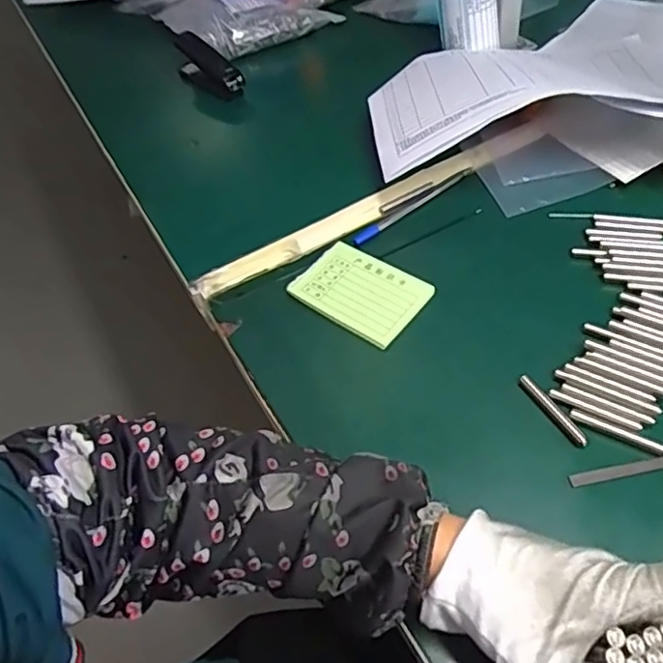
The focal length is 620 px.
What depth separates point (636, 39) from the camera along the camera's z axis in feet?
2.077

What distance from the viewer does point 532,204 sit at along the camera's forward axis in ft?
1.736

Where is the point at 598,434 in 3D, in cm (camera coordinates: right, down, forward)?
(16.9, 6.5, 38.5)

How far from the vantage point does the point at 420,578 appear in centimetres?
29.9

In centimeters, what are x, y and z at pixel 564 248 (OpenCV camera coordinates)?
(19.2, -6.8, 49.3)

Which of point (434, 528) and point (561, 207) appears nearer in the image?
point (434, 528)

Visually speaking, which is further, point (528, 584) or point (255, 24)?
point (255, 24)

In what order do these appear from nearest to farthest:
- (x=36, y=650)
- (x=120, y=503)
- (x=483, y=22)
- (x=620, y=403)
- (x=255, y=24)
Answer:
(x=36, y=650)
(x=120, y=503)
(x=620, y=403)
(x=483, y=22)
(x=255, y=24)

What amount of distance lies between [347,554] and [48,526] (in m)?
0.136

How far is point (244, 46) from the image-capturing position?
78.7cm

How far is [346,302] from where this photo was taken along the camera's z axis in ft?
1.577

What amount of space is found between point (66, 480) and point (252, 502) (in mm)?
86

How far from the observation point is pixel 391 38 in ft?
2.739

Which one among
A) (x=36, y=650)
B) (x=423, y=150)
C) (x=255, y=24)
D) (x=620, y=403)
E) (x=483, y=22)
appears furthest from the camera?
(x=255, y=24)

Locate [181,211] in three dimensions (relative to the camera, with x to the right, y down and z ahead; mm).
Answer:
(-344, -278, 1419)

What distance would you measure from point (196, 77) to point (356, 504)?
25.71 inches

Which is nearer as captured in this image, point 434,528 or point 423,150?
point 434,528

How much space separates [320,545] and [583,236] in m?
0.337

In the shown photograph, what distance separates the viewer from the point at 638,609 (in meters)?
0.263

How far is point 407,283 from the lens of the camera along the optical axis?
482 millimetres

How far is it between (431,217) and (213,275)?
196mm

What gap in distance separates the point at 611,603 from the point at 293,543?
147 millimetres

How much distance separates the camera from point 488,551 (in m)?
0.294
